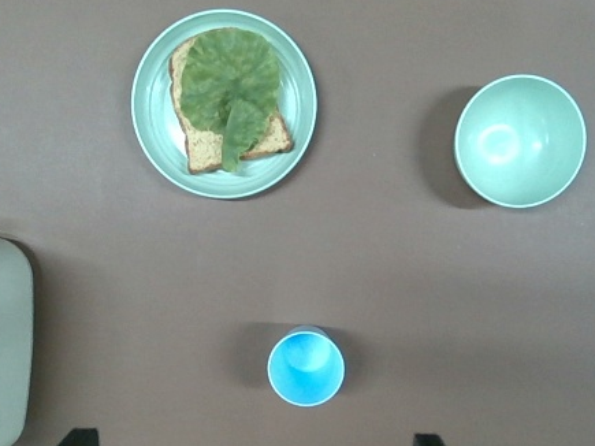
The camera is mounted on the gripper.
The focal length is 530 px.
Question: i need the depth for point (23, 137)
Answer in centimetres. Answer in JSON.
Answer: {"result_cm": 60.1}

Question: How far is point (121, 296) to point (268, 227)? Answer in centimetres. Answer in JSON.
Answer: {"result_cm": 18.8}

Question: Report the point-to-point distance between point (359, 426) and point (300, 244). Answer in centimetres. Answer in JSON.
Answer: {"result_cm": 22.6}

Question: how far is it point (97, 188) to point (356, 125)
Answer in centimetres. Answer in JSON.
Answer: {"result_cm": 30.1}

